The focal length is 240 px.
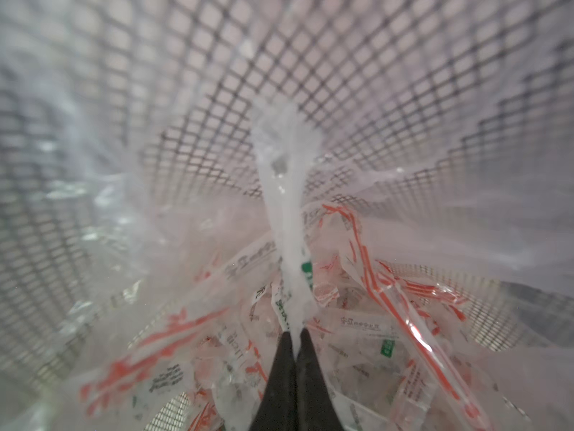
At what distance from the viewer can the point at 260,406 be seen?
0.208ft

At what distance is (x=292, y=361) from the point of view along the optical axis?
0.254 ft

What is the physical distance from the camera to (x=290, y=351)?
81mm

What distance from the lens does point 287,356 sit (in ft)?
0.260

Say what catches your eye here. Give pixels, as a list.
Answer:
- sleeve (286, 209)
